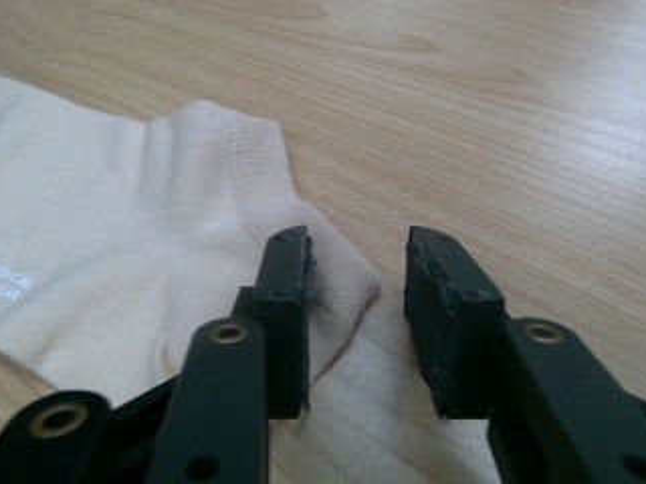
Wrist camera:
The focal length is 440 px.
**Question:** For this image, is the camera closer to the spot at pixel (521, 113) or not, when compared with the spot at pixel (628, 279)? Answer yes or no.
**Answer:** no

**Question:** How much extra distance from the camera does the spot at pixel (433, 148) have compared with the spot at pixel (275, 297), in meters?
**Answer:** ~0.07 metres

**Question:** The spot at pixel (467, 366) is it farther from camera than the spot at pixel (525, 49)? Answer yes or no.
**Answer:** no

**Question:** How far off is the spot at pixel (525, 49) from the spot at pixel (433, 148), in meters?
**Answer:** ~0.06 metres

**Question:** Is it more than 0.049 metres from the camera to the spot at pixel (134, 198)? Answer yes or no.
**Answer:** yes

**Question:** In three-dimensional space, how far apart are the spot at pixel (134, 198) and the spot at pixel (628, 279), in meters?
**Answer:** ~0.13 metres

